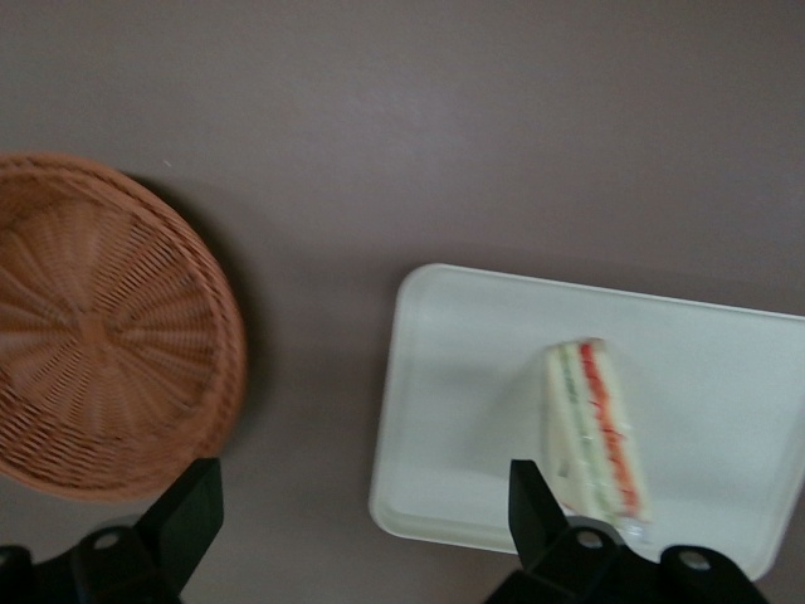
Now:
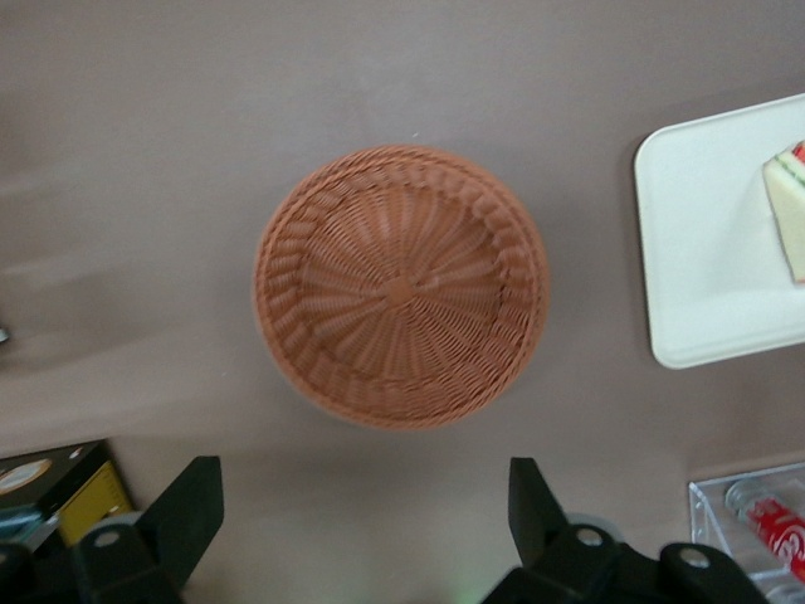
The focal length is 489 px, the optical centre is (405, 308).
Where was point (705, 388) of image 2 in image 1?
[424, 566]
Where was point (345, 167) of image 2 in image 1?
[31, 163]
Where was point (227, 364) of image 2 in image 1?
out of view
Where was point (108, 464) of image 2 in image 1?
out of view
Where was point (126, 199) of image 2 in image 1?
out of view
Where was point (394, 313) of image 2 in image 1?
[83, 353]
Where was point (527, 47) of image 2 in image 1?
[316, 113]
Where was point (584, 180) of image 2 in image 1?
[343, 287]
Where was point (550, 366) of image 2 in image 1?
[255, 478]
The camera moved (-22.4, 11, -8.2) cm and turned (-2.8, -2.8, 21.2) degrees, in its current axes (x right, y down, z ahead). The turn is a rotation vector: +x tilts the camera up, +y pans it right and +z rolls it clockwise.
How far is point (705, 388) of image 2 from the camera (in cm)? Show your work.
Match in image 1: (424, 566)
Lens distortion: small
With the camera's turn undone = (424, 566) rotated by (2.8, 2.8, -21.2) degrees = (533, 510)
Disparity in x = 533 - 705 = -172 px
Pixels from centre = 533 - 405 = 128 px
Depth = (focal length * move right - pixels from centre * move ahead) / disparity = (489 * (-22.4) - 128 * (-8.2)) / (-172) = (-10953.6 - (-1049.6)) / (-172) = -9904 / (-172) = 57.6 cm
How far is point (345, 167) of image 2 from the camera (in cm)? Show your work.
Match in image 1: (31, 163)
Lens distortion: small
With the camera's turn undone = (31, 163) rotated by (2.8, 2.8, -21.2) degrees = (34, 281)
Disparity in x = 34 - 345 = -311 px
Pixels from centre = 34 - 405 = -371 px
Depth = (focal length * move right - pixels from centre * move ahead) / disparity = (489 * (-22.4) - (-371) * (-8.2)) / (-311) = (-10953.6 - 3042.2) / (-311) = -13995.8 / (-311) = 45.0 cm
